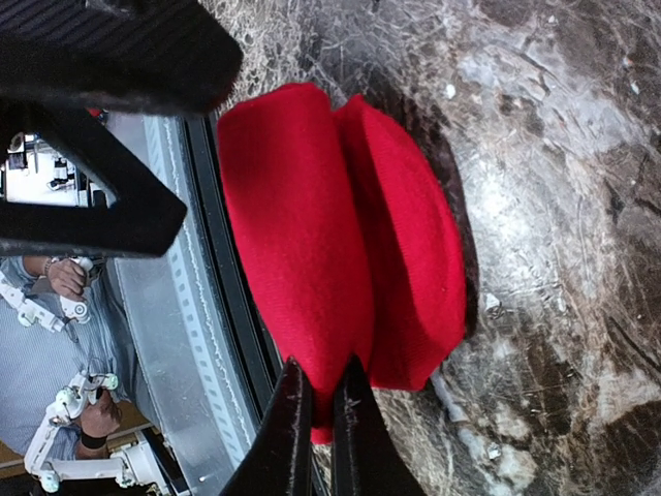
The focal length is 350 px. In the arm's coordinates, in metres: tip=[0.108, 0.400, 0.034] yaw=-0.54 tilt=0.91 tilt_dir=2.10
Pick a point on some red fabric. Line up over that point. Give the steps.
Red fabric: at (347, 235)
Spot straight below the gripper: (367, 354)
Offset right in the image ≈ 0.000 m
Offset up in the image ≈ 0.033 m
Image right, in the arm's axes = (cos(yaw), sin(yaw)) = (cos(-0.54), sin(-0.54)) = (0.858, -0.514)
Image up, in the arm's axes = (-sin(yaw), cos(yaw)) = (0.514, 0.858)
Move = offset right * image right + offset up * image up = 0.000 * (0.858, -0.514) + 0.033 * (0.514, 0.858) = (0.017, 0.028) m
Goal = tip + move = (0.108, 0.400) + (0.017, 0.028) = (0.125, 0.428) m
Length of the move = sqrt(0.017^2 + 0.028^2) = 0.033 m
Lined up already (within 0.02 m)? 0.033 >= 0.02, so no
